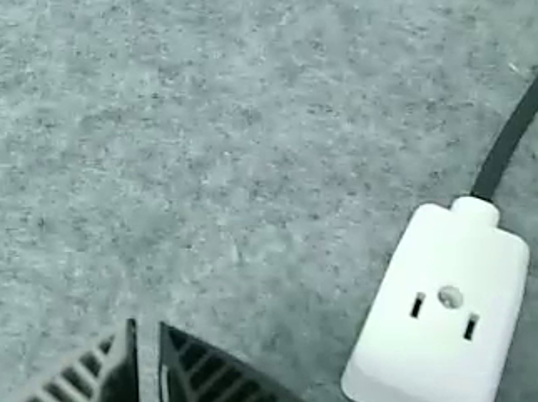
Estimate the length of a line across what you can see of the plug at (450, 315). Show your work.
Physical span ≈ 2.9 cm
Opposite edges: (381, 287), (510, 340)
Span in the image = sqrt((510 - 381)^2 + (340 - 287)^2) = 139 px
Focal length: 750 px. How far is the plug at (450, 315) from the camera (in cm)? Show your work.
Distance = focal length * physical span / span in the image = 750 * 2.9 / 139 = 15.6 cm
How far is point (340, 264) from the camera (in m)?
0.192
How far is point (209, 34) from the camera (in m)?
0.226
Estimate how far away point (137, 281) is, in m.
0.193
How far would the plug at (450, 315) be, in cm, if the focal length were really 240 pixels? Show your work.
Distance = focal length * physical span / span in the image = 240 * 2.9 / 139 = 5.0 cm
